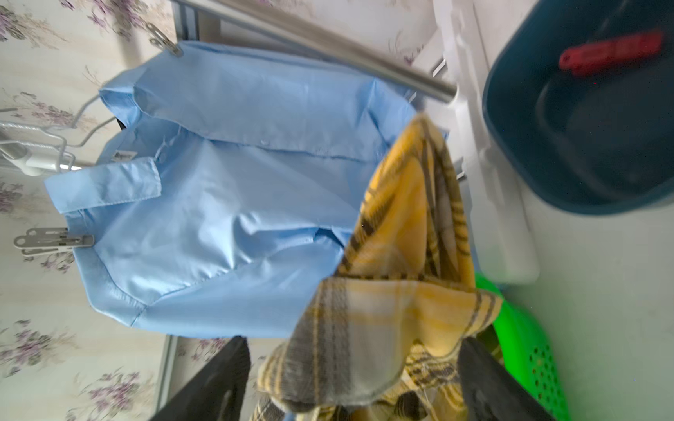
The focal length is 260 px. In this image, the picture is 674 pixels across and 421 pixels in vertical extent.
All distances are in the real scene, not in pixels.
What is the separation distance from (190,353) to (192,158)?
65.3 cm

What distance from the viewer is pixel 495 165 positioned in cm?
26.1

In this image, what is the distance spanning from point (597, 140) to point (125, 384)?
1029 mm

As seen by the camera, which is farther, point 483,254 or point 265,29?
point 483,254

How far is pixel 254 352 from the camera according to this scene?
0.846m

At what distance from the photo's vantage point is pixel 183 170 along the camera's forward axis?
358 millimetres

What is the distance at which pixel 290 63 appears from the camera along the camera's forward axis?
0.451m

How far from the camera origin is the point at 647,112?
17.8 centimetres

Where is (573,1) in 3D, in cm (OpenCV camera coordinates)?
(19.7, -16.2, 20.3)

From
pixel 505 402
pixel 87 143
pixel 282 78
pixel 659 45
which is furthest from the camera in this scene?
pixel 87 143

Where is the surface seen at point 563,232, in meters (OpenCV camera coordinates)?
(0.199, 0.018, 0.222)

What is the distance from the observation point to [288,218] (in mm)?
331

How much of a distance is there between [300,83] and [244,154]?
6.15 inches

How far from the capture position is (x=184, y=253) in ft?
1.028

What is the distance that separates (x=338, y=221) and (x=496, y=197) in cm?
18.6

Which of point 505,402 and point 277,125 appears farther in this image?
point 277,125

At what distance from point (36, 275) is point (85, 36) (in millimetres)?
596

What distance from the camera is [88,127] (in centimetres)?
69.7

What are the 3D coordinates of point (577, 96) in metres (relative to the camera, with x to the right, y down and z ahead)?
(0.214, -0.095, 0.221)

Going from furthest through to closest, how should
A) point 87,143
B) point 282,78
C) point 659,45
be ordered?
point 87,143, point 282,78, point 659,45

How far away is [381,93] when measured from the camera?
45.4cm

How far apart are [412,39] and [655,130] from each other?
40.4 centimetres

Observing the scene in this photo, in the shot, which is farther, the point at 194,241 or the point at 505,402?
the point at 194,241
